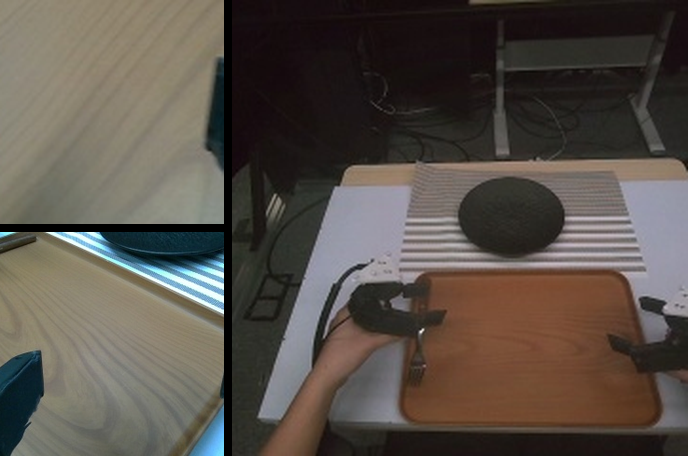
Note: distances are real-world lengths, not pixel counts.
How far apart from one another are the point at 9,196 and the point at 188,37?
0.123m

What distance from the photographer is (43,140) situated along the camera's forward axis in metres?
0.171

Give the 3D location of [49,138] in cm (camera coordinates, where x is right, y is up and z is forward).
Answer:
(-2.5, -1.0, 17.3)

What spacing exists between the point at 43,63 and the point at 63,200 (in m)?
0.062

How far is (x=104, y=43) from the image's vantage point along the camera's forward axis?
20.7cm

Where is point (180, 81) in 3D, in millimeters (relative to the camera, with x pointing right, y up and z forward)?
(31, 14, 208)

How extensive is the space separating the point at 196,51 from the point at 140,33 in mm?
29

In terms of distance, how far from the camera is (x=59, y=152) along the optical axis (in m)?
0.171

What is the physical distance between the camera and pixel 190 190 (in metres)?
0.180

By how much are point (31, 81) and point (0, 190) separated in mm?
50

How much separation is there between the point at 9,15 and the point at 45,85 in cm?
4.2

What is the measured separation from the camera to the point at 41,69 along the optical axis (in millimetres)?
189

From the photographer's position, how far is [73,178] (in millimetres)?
167

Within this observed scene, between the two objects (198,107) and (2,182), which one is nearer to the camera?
(2,182)

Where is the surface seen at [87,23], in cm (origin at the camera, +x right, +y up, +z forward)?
(-1.2, 4.3, 21.1)

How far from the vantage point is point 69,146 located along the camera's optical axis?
0.570 feet

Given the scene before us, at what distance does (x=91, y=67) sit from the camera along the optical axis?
0.197 m

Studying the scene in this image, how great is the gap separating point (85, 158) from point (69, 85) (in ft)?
0.111

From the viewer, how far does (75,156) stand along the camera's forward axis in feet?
0.564
